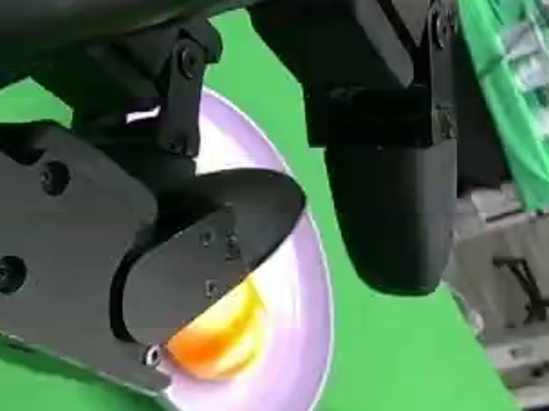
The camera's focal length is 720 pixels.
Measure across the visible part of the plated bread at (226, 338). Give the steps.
Real span ≈ 5.3 cm
Endpoints: (185, 372), (266, 308)
Span in pixels = √((266 − 185)² + (372 − 308)²) = 103 px
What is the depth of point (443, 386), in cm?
64.3
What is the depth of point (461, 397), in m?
0.677
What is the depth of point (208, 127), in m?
0.423
